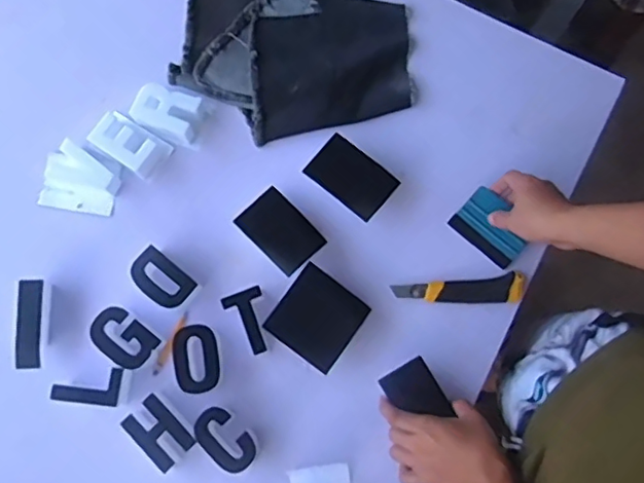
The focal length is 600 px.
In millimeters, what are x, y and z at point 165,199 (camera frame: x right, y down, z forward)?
(-215, -57, 818)

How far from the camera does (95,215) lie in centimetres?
81.5

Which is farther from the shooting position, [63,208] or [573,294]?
[573,294]

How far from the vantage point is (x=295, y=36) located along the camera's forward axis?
0.856m

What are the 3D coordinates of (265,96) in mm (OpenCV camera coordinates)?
(-79, -204, 835)

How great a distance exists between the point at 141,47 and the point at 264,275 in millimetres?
390

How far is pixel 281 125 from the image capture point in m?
0.834

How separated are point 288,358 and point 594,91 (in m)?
0.556

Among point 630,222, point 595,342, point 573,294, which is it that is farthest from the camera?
point 573,294

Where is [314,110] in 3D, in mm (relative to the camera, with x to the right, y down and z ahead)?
(-11, -185, 841)

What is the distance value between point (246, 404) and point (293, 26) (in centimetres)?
53.0

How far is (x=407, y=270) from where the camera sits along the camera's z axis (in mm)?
795

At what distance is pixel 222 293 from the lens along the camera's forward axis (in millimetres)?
786

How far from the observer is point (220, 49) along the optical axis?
2.736ft

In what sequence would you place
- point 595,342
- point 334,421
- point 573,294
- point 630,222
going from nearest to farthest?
point 630,222
point 595,342
point 334,421
point 573,294

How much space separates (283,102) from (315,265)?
0.243 m

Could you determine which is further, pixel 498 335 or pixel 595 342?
pixel 498 335

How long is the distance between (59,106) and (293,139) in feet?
1.126

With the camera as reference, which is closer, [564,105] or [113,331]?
[113,331]

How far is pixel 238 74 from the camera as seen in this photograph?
83.4 centimetres

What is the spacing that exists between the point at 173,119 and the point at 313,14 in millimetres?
254

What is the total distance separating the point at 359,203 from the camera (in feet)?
2.562

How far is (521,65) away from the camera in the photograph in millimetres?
842
